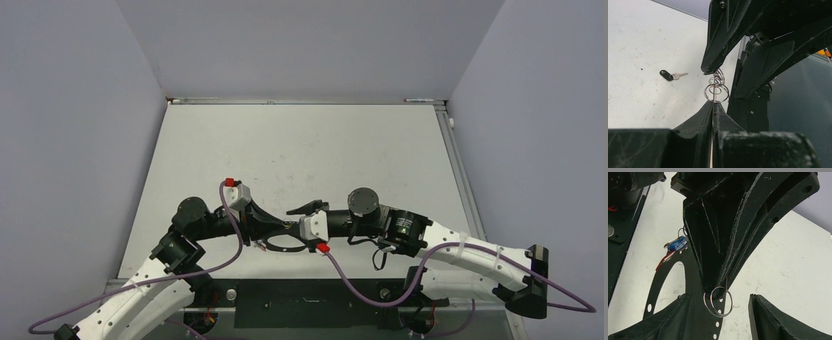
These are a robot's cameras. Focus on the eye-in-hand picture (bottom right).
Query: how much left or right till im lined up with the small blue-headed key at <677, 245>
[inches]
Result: 1.9 inches to the left
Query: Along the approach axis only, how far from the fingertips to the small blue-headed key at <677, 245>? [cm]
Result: 8.3 centimeters
